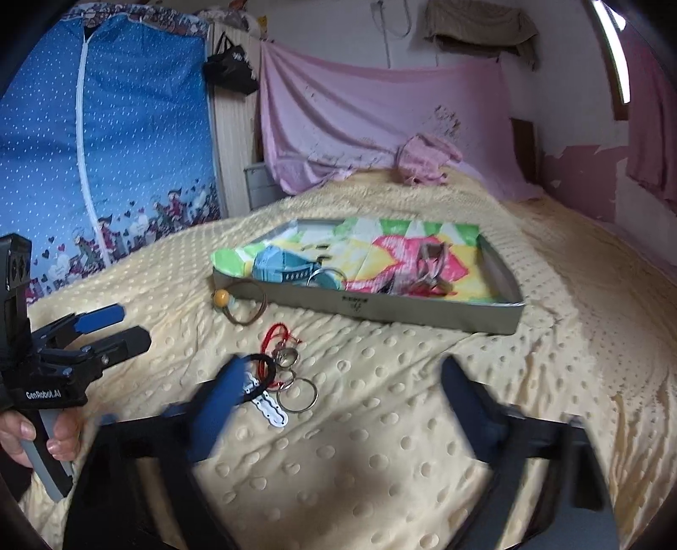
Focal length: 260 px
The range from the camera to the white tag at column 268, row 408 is 165 millimeters.
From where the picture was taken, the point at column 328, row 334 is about 233 millimeters away.
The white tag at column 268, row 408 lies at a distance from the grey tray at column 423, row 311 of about 152 millimeters.
